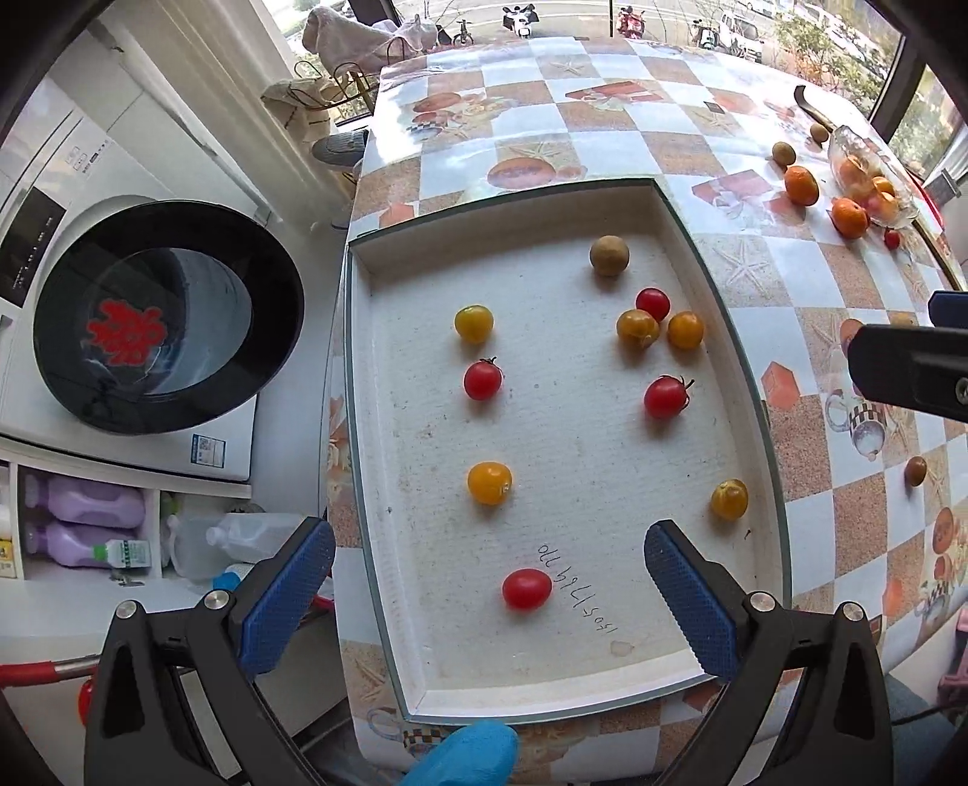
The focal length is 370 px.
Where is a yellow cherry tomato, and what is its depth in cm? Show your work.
Position in the image: (489, 479)
Opposite edges: (467, 483), (511, 483)
Apparent size = 511 - 467 = 44 px
True size ≈ 2.2 cm
Distance = focal length × true size / apparent size = 370 × 2.2 / 44 = 18.5 cm
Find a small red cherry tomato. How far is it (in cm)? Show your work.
Position in the image: (482, 380)
Opposite edges: (464, 387), (501, 372)
Apparent size = √((501 - 464)² + (387 - 372)²) = 40 px
True size ≈ 2.1 cm
Distance = focal length × true size / apparent size = 370 × 2.1 / 40 = 19.4 cm
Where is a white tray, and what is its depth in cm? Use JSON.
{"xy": [596, 473], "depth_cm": 18.8}
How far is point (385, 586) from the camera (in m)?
0.18
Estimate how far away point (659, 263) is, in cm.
21.1
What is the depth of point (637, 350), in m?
0.20
